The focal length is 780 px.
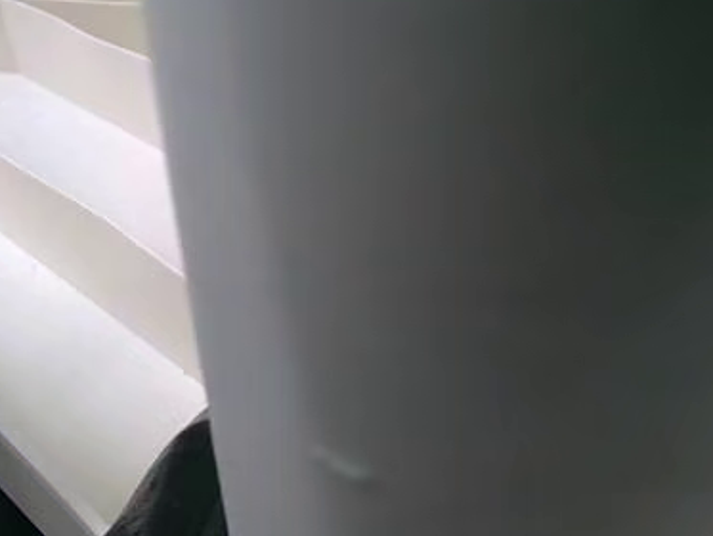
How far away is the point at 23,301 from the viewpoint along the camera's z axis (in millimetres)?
207

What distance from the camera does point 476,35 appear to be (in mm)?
43

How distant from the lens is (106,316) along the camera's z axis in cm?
20.7

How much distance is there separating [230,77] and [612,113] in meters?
0.024

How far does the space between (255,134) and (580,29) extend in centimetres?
2.1

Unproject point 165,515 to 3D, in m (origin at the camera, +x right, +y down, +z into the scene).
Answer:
(-0.016, 0.021, 0.063)

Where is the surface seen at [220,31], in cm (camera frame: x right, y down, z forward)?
(-0.9, -1.5, 5.0)

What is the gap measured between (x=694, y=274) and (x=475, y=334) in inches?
0.55

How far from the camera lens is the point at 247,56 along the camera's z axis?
49mm

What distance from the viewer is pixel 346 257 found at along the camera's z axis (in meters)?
0.050

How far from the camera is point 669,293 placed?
0.048 m

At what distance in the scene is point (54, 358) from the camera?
19.1cm

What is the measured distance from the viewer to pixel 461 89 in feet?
0.146

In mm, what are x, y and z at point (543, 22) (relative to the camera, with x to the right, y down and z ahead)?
(10, -13, 43)

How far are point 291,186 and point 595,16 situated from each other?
21mm

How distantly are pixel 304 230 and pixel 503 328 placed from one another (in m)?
0.014

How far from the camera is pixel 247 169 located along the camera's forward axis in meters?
0.053
